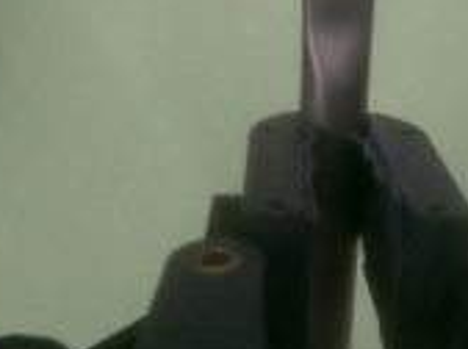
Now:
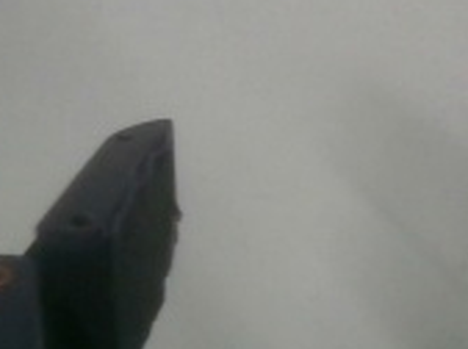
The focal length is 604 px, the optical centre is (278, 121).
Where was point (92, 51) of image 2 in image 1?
[144, 142]
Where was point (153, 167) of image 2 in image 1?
on the gripper
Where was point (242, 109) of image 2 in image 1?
hidden
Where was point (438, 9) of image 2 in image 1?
out of view
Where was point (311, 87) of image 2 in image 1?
hidden
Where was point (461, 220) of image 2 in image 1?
out of view
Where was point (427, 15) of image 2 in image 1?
out of view
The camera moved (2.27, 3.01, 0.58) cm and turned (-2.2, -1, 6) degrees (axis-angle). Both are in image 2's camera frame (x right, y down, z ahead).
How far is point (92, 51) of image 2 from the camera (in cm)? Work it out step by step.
In image 1: (144, 142)
Lens distortion: small
Without the rotation = (144, 142) rotated by (2.2, 1, -6) degrees = (157, 132)
Parallax in y = 132 - 51 = 81 px
Pixels from centre = 132 - 121 = 11 px
Depth = (focal length * move down - pixels from centre * move ahead) / parallax = (604 * 3.01 - 11 * 0.58) / 81 = (1818.04 - 6.38) / 81 = 1811.66 / 81 = 22.4 cm
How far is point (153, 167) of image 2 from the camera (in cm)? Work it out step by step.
In image 1: it moves with the camera, so can't triangulate
Depth by eye: about 8.7 cm
